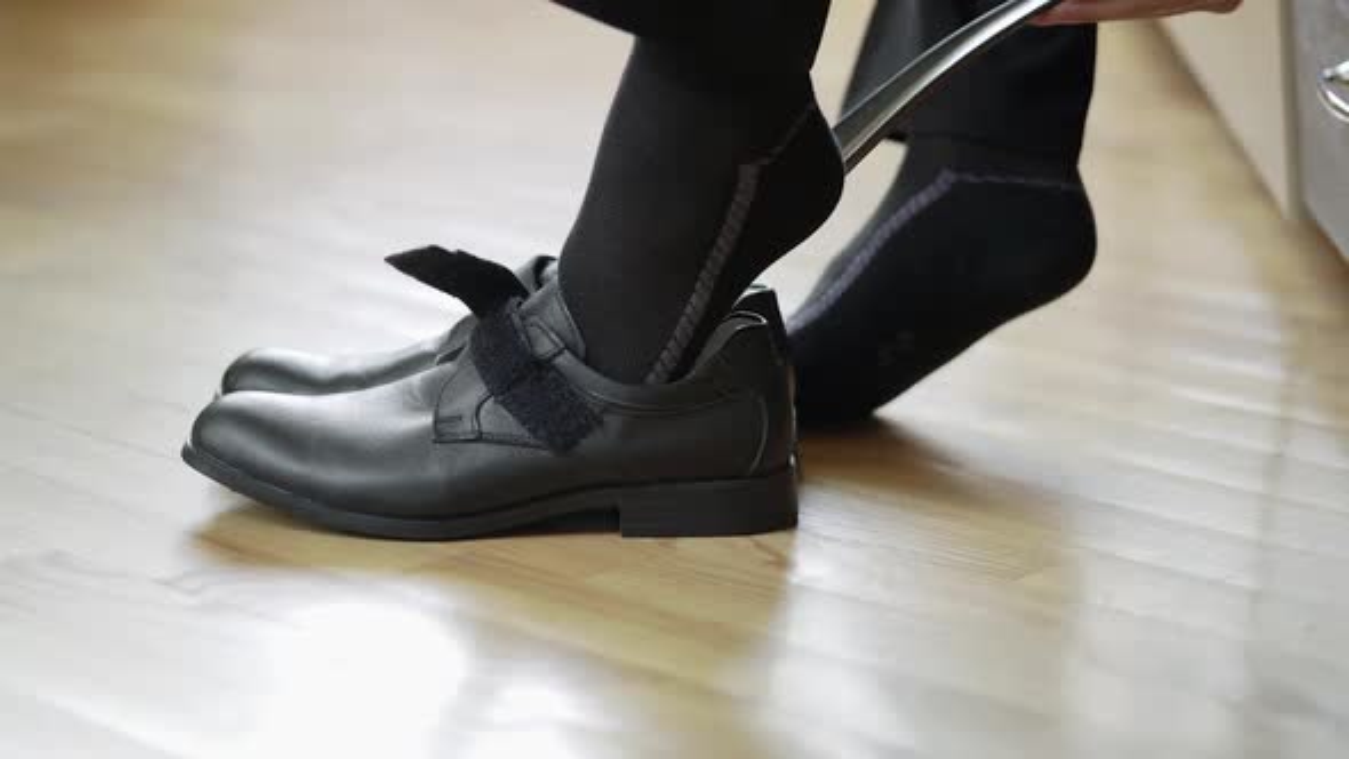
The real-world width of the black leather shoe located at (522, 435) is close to 12 cm.
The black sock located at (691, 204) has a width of 10 cm.
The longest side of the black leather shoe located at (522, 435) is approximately 29 cm.
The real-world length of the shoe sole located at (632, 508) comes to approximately 30 cm.
